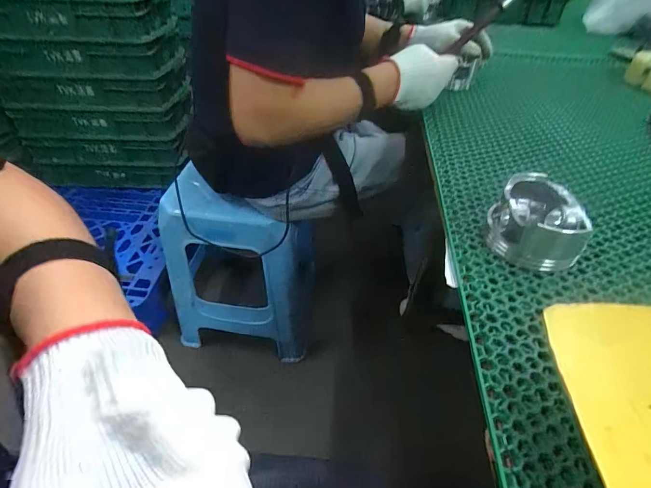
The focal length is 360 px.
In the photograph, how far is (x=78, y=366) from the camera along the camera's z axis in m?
0.156

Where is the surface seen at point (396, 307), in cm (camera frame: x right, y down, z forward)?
(20.3, 18.2, 103.7)

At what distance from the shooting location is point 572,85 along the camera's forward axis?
75.0 centimetres

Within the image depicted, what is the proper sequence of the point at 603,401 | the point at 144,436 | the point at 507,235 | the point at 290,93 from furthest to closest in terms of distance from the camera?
the point at 290,93, the point at 507,235, the point at 603,401, the point at 144,436

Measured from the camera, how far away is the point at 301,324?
3.313 ft

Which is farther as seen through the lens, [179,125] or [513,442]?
[179,125]

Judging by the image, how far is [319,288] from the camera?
1.059 metres

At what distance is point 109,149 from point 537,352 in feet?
4.164

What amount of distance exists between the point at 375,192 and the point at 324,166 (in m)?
0.127

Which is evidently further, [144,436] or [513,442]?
[513,442]

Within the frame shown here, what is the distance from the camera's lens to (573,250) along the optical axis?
30.8 centimetres

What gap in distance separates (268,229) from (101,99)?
2.491ft

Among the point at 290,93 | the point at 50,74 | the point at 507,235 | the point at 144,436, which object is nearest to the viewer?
the point at 144,436

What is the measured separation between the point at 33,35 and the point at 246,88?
891 millimetres

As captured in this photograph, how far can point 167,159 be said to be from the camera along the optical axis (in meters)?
1.187

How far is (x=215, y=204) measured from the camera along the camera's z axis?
29.53 inches

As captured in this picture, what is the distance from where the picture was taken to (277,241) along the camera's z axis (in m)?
0.716

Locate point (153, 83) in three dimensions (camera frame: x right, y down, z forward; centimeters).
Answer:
(-50.1, -46.6, 105.0)

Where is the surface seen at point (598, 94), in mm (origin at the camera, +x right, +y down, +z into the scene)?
(537, -295, 713)

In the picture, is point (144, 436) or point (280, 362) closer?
point (144, 436)

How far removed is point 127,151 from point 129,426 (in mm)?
1216

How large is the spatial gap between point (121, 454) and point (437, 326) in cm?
98.3

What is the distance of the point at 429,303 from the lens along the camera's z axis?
3.255 feet
